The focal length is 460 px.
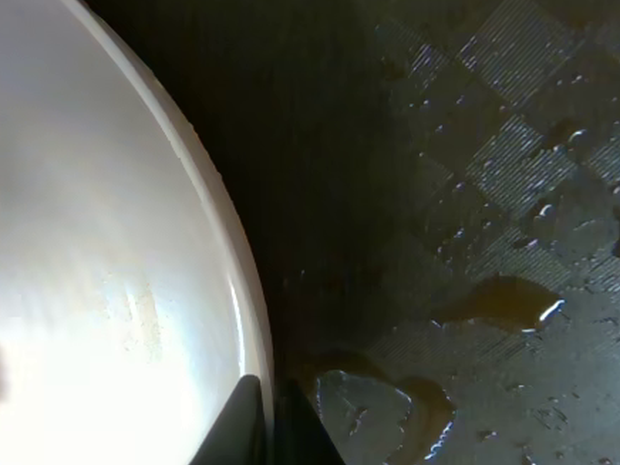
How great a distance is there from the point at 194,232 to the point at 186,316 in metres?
0.022

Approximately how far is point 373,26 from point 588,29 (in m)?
0.031

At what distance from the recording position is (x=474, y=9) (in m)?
0.074

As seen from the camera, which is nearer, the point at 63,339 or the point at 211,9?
the point at 211,9

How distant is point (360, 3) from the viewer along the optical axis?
0.078m

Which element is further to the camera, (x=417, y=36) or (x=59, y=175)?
(x=59, y=175)

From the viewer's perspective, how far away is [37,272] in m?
0.119

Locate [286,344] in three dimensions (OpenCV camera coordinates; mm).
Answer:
(-6, 26, 105)

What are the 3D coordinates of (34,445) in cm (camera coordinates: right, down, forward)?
(-9.2, 7.1, 14.5)

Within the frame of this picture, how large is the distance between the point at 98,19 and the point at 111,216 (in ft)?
0.142

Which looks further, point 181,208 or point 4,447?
point 4,447

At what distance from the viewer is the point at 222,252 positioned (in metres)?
0.102

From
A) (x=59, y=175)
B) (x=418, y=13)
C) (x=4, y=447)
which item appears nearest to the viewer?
(x=418, y=13)

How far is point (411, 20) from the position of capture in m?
0.076

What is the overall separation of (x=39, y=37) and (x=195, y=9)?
38mm

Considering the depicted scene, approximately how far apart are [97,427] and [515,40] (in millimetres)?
144

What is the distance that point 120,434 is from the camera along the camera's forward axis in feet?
0.433

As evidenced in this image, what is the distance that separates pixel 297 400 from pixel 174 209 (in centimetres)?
4.9

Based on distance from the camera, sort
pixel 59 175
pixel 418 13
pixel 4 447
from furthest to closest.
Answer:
pixel 4 447 → pixel 59 175 → pixel 418 13

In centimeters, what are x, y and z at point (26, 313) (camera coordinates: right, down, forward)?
(-8.2, 2.3, 12.5)

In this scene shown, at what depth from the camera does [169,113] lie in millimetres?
94

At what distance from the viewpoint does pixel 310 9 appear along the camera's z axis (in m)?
0.079

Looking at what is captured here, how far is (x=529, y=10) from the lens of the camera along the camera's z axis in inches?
2.84
